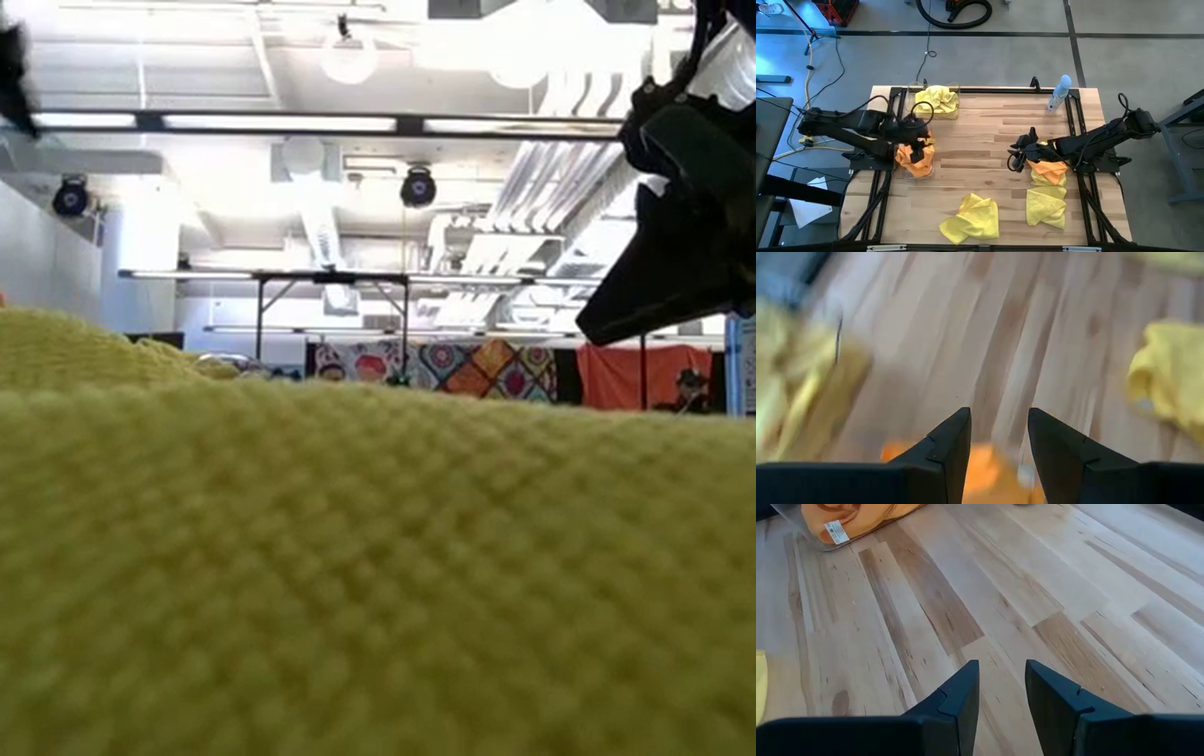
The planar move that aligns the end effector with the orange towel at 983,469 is 0in to the left and 6in down.
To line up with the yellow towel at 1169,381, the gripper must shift right.
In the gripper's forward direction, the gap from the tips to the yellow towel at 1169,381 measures 8in.
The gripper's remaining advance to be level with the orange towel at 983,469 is 5in.
